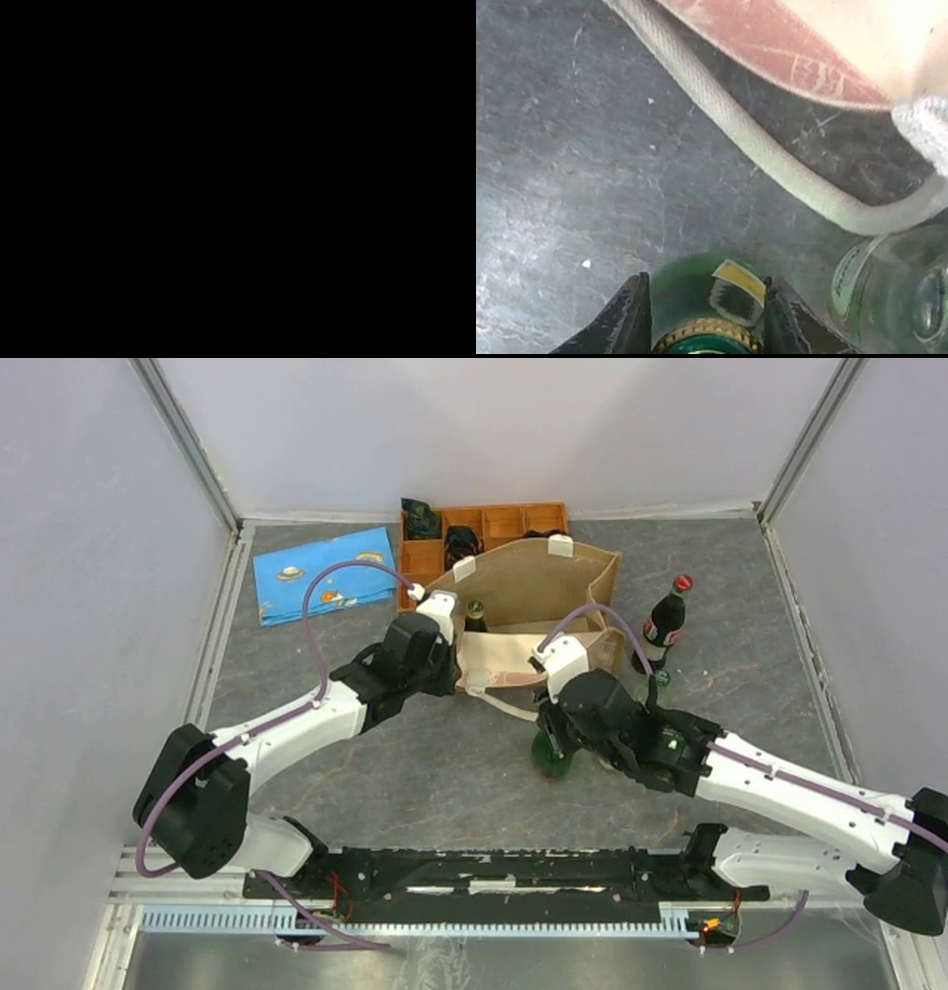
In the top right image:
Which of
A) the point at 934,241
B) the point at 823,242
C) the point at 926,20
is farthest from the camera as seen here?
the point at 823,242

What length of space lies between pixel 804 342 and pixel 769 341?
3.0 centimetres

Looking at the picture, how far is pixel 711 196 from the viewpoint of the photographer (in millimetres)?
322

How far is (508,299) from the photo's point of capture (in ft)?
1.027

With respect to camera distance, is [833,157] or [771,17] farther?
[833,157]

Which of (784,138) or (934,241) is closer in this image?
(934,241)

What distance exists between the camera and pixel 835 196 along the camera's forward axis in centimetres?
30.9

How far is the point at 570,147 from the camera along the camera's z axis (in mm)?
326

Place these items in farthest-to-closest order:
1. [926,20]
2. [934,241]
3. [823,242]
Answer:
[823,242] → [934,241] → [926,20]

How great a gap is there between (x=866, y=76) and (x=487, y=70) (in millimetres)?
228

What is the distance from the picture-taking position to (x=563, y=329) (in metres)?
0.311

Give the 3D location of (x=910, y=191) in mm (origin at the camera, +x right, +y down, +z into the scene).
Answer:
(110, 9, 324)

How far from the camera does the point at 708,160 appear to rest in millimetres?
325

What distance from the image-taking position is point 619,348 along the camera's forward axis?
0.097 m

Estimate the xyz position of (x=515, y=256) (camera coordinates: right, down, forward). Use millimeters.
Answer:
(-107, 44, 317)

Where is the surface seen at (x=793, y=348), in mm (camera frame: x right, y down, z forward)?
(15, 31, 102)

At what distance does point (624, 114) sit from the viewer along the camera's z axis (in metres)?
0.329

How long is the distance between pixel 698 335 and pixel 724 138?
8.76 inches

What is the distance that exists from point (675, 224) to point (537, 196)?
0.253 feet

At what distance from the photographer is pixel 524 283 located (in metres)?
0.314

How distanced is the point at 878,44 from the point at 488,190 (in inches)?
8.92

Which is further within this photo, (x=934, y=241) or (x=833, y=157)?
(x=833, y=157)

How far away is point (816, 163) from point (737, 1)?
140 mm
